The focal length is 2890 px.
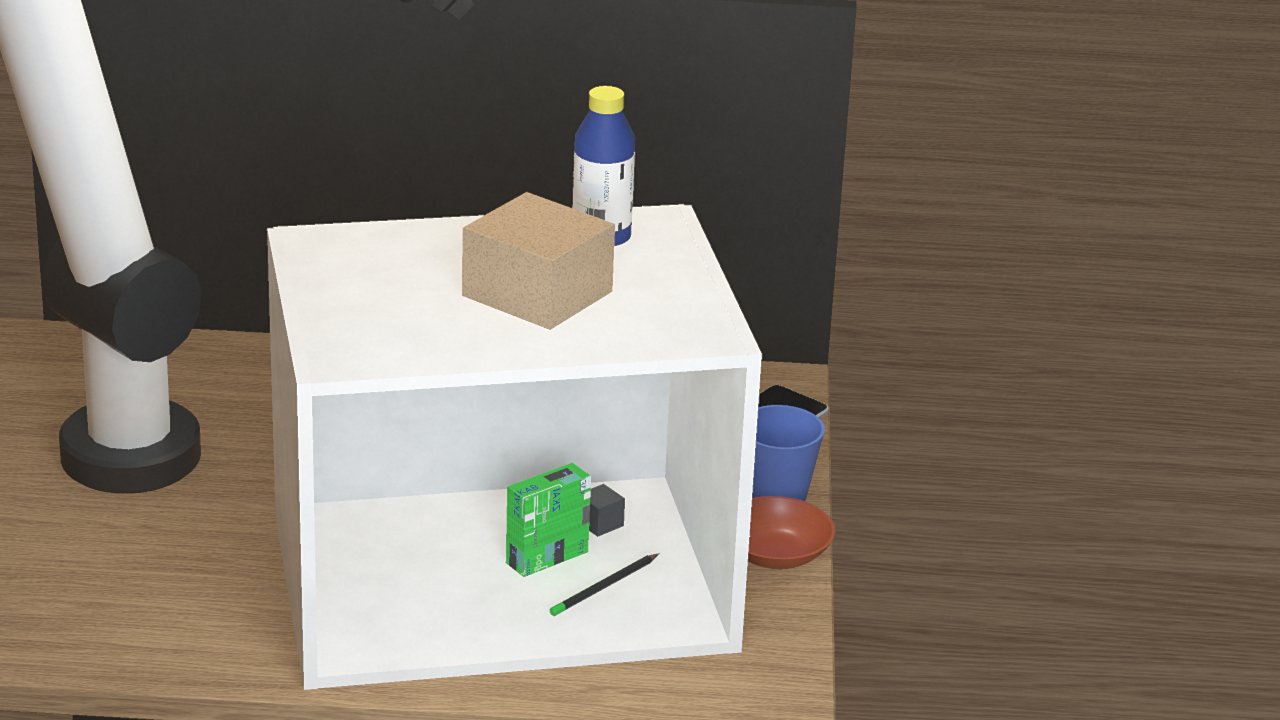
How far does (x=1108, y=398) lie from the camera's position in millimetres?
4785

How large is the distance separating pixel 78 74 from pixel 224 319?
0.795 metres

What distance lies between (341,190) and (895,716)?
1.248 m

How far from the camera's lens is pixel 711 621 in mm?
2576

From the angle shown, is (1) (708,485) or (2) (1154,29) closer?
(1) (708,485)

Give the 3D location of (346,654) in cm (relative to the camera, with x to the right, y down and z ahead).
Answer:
(-25.5, 25.6, 251.1)

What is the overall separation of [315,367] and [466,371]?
0.404ft

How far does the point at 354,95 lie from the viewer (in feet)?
10.324

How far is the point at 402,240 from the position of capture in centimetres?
256.2

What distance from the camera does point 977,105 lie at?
579.2 cm

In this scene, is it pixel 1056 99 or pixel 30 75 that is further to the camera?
pixel 1056 99

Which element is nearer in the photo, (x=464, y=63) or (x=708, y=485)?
(x=708, y=485)

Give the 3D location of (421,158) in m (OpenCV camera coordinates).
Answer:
(-0.241, -0.222, 3.180)

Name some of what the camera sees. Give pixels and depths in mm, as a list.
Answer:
- box (537, 260): 2406 mm
- bowl (787, 532): 2720 mm

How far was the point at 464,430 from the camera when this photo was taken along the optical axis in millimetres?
2715

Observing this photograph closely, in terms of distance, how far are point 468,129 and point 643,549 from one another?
0.675m

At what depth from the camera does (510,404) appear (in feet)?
8.893

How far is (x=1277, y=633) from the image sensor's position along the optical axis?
420.6 cm
